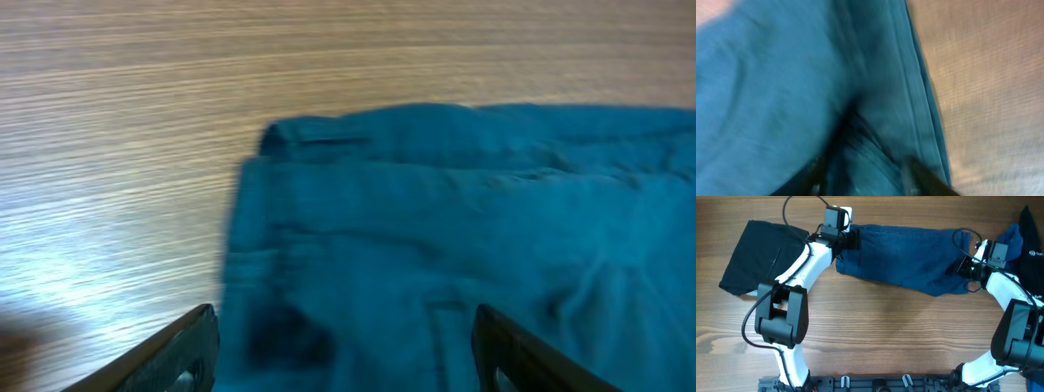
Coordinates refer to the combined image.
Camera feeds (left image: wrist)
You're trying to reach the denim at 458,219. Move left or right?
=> right
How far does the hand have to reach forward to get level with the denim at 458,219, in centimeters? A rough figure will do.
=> 12 cm
